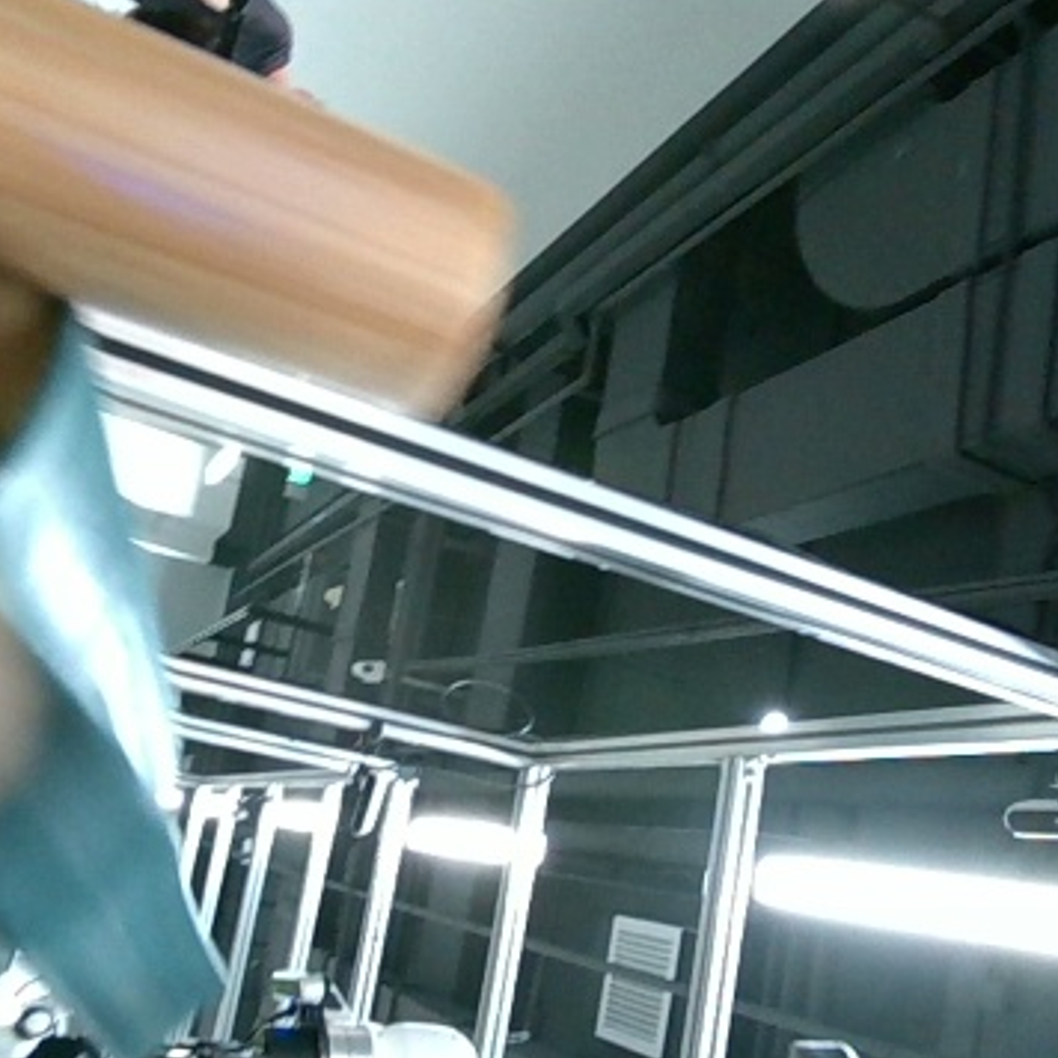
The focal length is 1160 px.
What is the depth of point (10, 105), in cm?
9.1
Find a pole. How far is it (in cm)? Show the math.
Pixel: (158, 182)
Edge pixels: (25, 271), (137, 28)
Apparent span = sqrt((137 - 25)**2 + (271 - 28)**2) = 268 px
Physical span ~ 2.3 cm
Depth = focal length * physical span / apparent span = 1160 * 2.3 / 268 = 10.0 cm
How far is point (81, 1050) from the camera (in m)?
0.144
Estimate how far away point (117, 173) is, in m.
0.095
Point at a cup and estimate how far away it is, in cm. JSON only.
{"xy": [10, 836], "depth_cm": 11.1}
